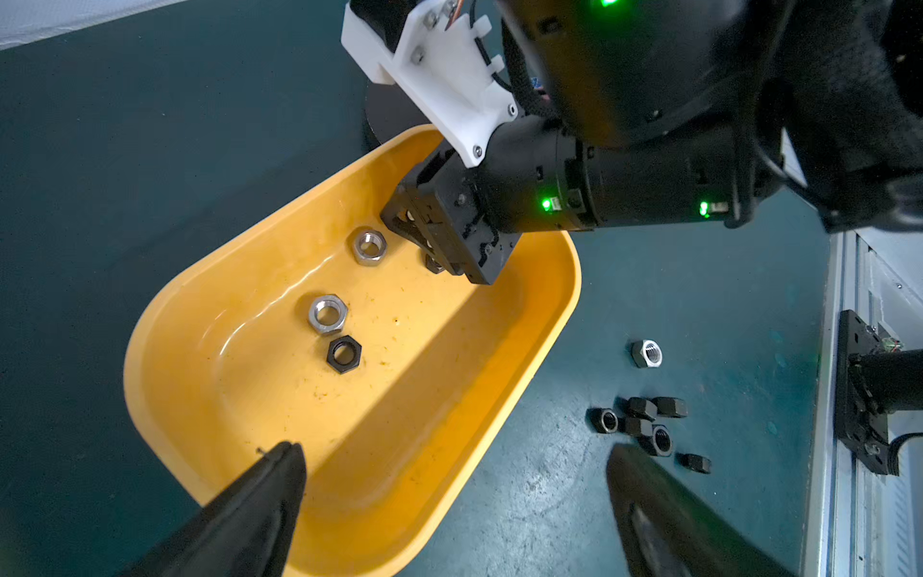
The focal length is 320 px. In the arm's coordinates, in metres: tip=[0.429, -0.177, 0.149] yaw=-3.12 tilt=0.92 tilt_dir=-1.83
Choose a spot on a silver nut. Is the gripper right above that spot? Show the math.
Silver nut: pixel (334, 317)
Spot straight below the gripper: (388, 442)
Offset right in the image ≈ -0.043 m
Offset up in the image ≈ 0.075 m
Image right, in the arm's axes = (cos(yaw), sin(yaw)) = (cos(-3.12), sin(-3.12)) = (-1.000, -0.022)
Image up, in the arm's axes = (-sin(yaw), cos(yaw)) = (0.022, -1.000)
Move = offset right × image right + offset up × image up = -0.043 × (-1.000, -0.022) + 0.075 × (0.022, -1.000) = (0.045, -0.074) m
Goal = tip + move = (0.429, -0.177) + (0.045, -0.074) = (0.474, -0.251) m
Length of the move = √(0.045² + (-0.074)²) = 0.087 m
Lined up (within 0.02 m)? 0.087 ≥ 0.02, so no
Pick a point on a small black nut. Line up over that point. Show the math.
Small black nut: pixel (642, 409)
Spot straight below the gripper: (388, 442)
Offset right in the image ≈ 0.206 m
Offset up in the image ≈ 0.021 m
Image right, in the arm's axes = (cos(yaw), sin(yaw)) = (cos(-3.12), sin(-3.12)) = (-1.000, -0.022)
Image up, in the arm's axes = (-sin(yaw), cos(yaw)) = (0.022, -1.000)
Move = offset right × image right + offset up × image up = 0.206 × (-1.000, -0.022) + 0.021 × (0.022, -1.000) = (-0.206, -0.026) m
Goal = tip + move = (0.429, -0.177) + (-0.206, -0.026) = (0.223, -0.203) m
Length of the move = √((-0.206)² + (-0.026)²) = 0.208 m
Lined up already (within 0.02 m)? 0.208 ≥ 0.02, so no
